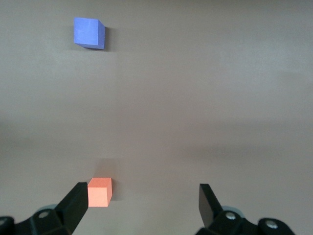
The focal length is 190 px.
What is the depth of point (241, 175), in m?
0.608
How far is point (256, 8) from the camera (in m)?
0.514
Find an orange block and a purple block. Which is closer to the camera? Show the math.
Orange block: at (100, 192), depth ≈ 54.5 cm
Purple block: at (88, 33), depth ≈ 46.0 cm
Compare the depths: 46.0 < 54.5
Closer to the camera: purple block
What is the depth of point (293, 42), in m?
0.533
